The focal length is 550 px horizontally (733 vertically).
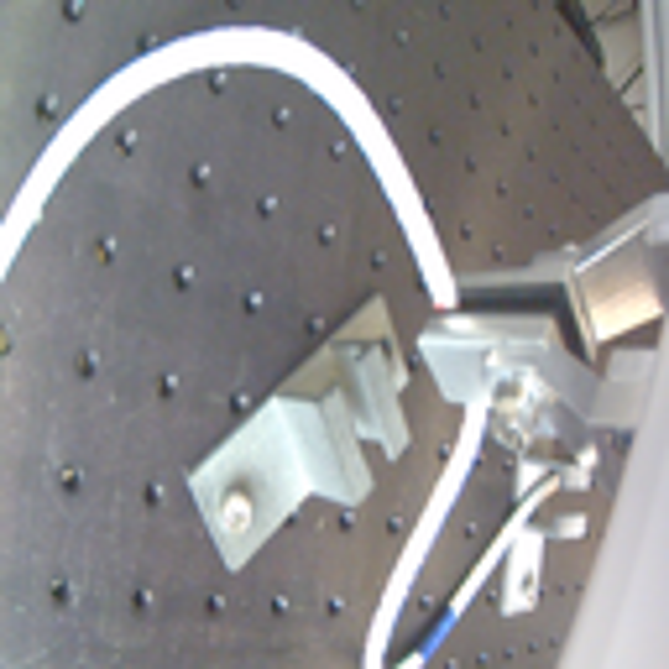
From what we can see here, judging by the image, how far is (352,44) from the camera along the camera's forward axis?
0.662 ft

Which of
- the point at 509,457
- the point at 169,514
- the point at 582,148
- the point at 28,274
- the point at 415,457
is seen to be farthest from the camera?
the point at 582,148

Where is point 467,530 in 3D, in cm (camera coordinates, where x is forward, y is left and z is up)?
(24.3, -6.4, -6.9)

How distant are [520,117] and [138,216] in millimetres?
206

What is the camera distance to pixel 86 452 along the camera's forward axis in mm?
142

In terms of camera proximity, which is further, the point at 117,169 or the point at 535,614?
the point at 535,614

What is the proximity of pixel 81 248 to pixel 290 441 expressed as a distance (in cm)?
8.1

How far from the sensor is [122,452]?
0.15 meters

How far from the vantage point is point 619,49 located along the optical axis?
1300mm

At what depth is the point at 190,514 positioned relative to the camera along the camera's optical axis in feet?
0.53

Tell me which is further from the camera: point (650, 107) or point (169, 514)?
point (650, 107)

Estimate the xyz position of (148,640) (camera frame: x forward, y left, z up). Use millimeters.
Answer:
(151, 55, -70)

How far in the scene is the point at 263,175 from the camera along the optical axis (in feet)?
0.58

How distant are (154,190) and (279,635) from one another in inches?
4.65

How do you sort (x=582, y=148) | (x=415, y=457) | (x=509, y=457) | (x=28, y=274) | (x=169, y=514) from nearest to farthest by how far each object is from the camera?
(x=28, y=274) → (x=169, y=514) → (x=415, y=457) → (x=509, y=457) → (x=582, y=148)

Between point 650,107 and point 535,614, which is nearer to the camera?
point 535,614

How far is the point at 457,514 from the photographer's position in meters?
0.23

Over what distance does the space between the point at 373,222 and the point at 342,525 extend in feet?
0.28

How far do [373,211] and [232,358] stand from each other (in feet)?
0.24

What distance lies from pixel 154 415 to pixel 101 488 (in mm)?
22

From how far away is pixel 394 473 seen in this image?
0.21m

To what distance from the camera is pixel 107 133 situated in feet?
0.48

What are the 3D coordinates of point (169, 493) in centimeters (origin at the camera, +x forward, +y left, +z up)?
(15.7, 4.8, -3.6)
